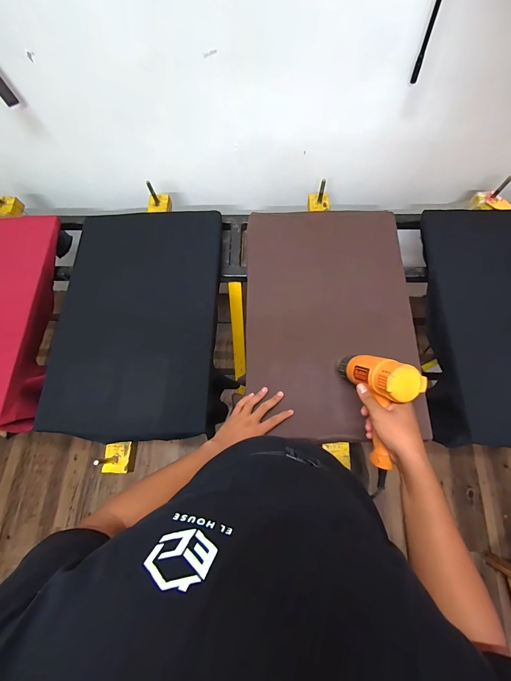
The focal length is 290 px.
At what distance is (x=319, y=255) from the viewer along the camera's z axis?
72.7 centimetres

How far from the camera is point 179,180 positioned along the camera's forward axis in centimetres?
101.4

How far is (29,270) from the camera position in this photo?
3.213 feet

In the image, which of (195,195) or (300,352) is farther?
(195,195)

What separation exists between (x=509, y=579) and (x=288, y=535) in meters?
1.40

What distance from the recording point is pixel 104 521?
1.343 feet

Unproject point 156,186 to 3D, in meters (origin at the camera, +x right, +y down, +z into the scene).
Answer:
(-0.358, -0.556, 1.031)

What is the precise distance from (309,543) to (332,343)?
0.45 metres

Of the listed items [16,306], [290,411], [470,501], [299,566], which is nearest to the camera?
[299,566]

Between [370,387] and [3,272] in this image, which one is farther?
[3,272]

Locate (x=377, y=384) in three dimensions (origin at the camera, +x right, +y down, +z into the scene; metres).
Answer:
(0.206, 0.074, 0.484)

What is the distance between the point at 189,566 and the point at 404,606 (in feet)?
0.89

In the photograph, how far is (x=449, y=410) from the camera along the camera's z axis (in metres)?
0.67

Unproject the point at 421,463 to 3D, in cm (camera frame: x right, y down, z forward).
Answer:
(24.6, 18.2, 42.3)

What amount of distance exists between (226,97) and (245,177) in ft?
0.71

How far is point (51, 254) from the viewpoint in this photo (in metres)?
0.83

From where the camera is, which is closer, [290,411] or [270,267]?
[290,411]

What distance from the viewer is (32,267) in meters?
0.98

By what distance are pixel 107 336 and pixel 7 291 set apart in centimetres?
49.7

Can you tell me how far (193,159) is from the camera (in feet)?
3.09

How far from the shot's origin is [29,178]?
1.02 metres

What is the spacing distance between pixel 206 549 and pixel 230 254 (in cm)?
76.9

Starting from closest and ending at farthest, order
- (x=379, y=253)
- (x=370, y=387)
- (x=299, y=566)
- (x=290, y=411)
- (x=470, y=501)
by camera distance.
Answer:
1. (x=299, y=566)
2. (x=370, y=387)
3. (x=290, y=411)
4. (x=379, y=253)
5. (x=470, y=501)
